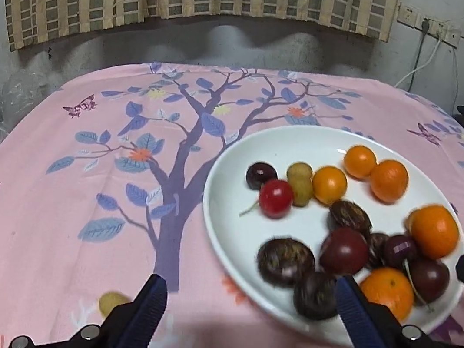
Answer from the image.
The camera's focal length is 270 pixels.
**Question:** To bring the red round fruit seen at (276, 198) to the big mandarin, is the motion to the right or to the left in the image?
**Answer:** right

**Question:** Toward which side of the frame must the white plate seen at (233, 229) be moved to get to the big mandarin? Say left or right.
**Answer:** right

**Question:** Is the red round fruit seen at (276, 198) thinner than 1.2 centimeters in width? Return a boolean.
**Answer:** False

